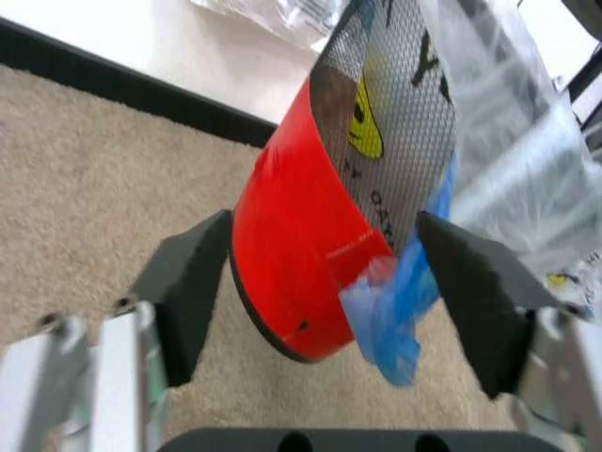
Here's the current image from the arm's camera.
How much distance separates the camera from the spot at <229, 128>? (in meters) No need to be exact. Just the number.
0.59

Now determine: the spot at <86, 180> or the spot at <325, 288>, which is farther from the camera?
spot at <86, 180>

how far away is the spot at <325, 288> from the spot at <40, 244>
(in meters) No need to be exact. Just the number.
0.32

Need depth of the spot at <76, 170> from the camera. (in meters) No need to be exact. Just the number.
0.40

